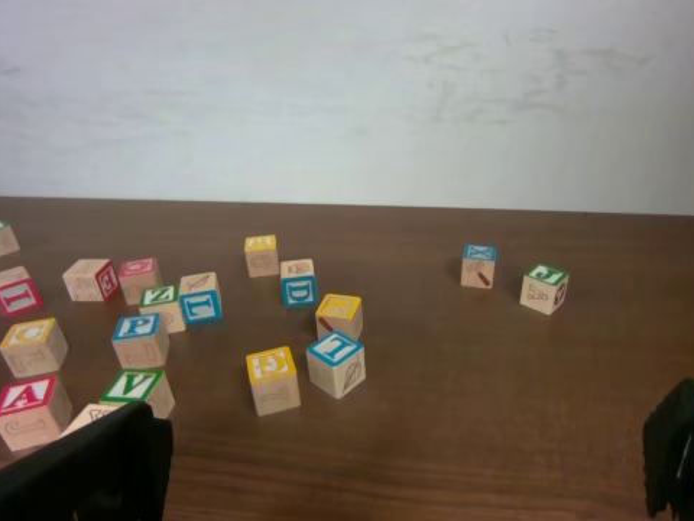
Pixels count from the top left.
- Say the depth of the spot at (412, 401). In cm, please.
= 33.3
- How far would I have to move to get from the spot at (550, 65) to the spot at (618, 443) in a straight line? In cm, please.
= 41.3
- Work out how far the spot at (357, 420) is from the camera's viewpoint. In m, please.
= 0.321
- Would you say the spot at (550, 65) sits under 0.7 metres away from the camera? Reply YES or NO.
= YES
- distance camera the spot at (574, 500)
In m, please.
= 0.259
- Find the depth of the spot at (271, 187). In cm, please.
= 65.3
